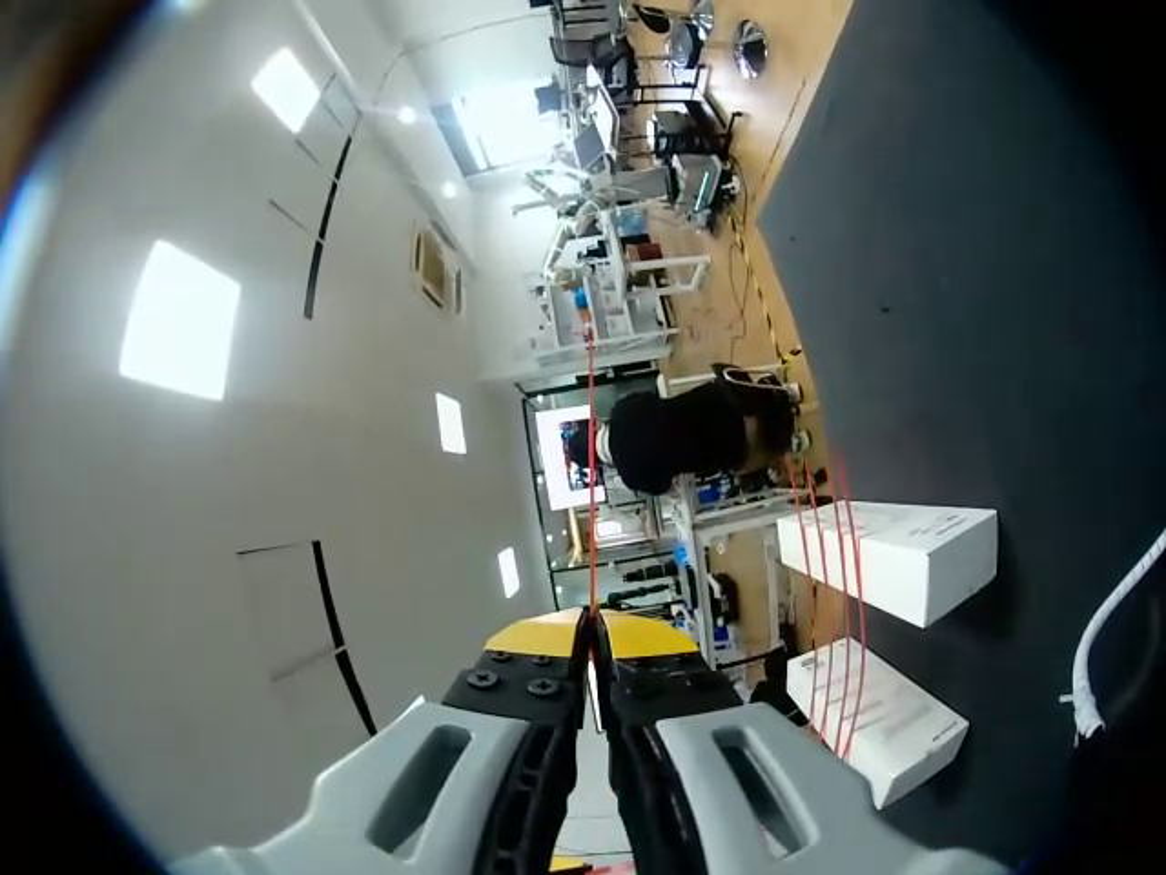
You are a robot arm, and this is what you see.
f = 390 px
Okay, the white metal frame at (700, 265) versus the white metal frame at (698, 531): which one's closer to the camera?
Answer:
the white metal frame at (698, 531)
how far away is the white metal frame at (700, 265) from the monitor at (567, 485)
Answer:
~2047 millimetres
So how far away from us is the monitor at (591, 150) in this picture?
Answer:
~1752 millimetres
